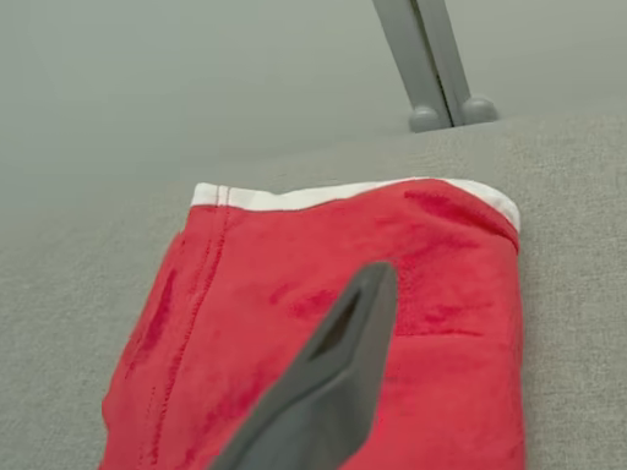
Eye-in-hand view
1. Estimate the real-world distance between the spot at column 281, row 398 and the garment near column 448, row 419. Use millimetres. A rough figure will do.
~139 millimeters
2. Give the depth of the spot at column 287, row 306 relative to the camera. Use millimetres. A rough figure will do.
~266 millimeters
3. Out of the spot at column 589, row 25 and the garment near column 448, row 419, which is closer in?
the garment near column 448, row 419
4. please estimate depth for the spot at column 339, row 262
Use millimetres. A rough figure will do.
~268 millimeters
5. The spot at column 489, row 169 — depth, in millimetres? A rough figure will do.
~352 millimeters
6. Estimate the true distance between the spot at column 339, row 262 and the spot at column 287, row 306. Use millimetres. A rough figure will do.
~28 millimeters
